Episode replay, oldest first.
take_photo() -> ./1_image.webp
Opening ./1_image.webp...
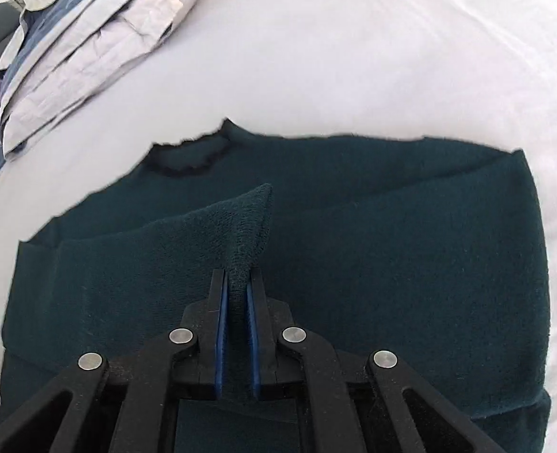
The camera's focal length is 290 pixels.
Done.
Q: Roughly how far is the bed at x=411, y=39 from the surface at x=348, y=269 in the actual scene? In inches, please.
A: 10.5
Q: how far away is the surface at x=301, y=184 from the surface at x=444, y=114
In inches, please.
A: 5.2
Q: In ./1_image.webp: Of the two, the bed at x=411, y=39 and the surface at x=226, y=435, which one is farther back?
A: bed at x=411, y=39
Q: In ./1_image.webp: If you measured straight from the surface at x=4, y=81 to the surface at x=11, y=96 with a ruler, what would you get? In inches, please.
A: 2.9
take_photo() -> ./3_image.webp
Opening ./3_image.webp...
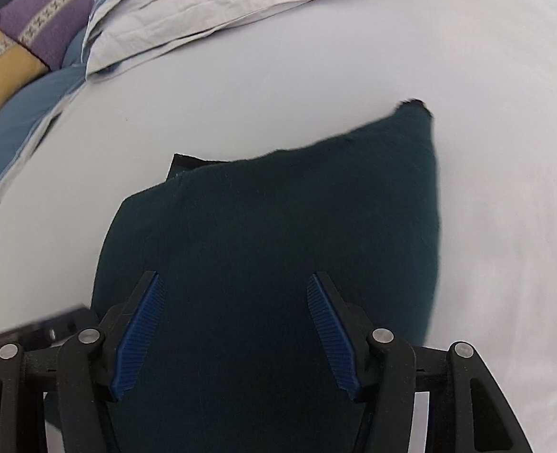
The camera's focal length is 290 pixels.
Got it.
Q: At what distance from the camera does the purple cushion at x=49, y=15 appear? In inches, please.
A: 23.8
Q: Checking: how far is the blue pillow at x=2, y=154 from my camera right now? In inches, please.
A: 19.8
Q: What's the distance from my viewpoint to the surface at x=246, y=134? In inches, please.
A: 11.7
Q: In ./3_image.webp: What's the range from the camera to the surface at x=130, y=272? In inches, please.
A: 8.2
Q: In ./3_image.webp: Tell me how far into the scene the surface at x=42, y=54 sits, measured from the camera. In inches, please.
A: 25.9
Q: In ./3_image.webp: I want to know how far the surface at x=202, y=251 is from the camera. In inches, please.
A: 7.4
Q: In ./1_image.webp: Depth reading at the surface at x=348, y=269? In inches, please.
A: 6.2
